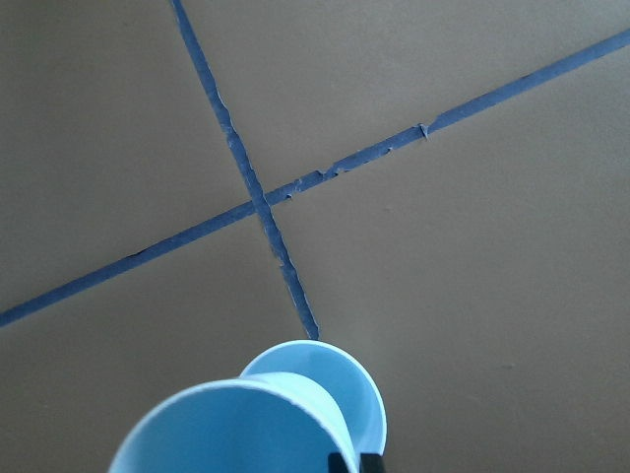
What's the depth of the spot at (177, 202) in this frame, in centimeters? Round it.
About 34 cm

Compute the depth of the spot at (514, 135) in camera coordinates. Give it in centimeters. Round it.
About 31 cm

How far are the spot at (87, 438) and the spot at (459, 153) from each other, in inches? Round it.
About 13 in

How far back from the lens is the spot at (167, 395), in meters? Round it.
About 0.32 m

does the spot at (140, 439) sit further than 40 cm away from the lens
No

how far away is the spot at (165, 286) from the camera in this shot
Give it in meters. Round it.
About 0.33 m

